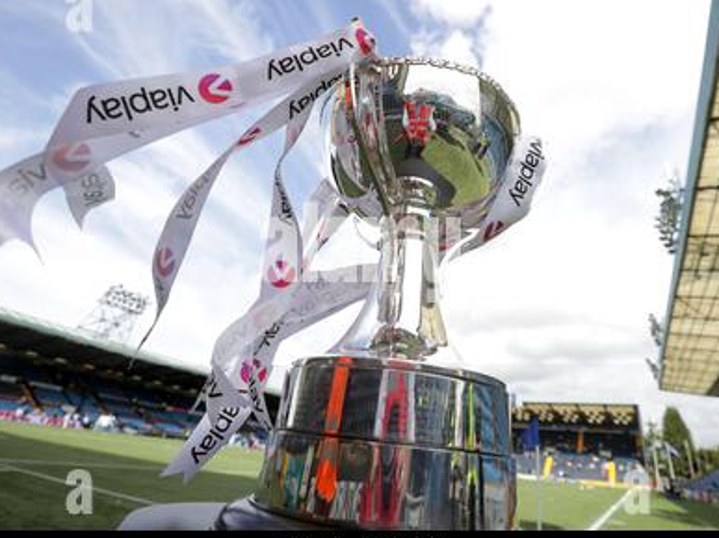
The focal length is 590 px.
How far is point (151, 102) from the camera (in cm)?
69.6
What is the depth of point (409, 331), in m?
0.75
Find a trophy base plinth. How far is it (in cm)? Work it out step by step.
Pixel: (389, 448)
Edge pixels: (268, 442), (509, 453)
Size in pixels = √((509 - 268)² + (453 - 442)²) = 241 px
Real size ≈ 27.8 cm
Depth = focal length · real size / size in pixels = 590 · 27.8 / 241 = 68.1 cm
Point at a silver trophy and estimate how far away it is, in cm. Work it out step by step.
Pixel: (398, 344)
Edge pixels: (353, 525), (443, 62)
Size in pixels = √((443 - 353)² + (525 - 62)²) = 472 px
Real size ≈ 56.3 cm
Depth = focal length · real size / size in pixels = 590 · 56.3 / 472 = 70.4 cm
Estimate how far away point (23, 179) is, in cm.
65.0
